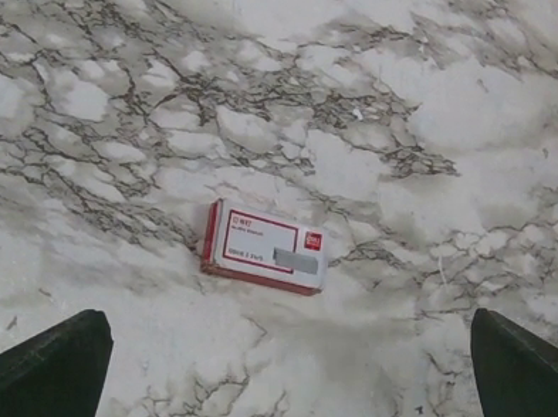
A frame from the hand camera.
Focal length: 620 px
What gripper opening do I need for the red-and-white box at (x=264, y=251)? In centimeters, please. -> 3.8cm.
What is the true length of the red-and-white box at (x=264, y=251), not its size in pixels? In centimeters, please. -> 7.1cm.
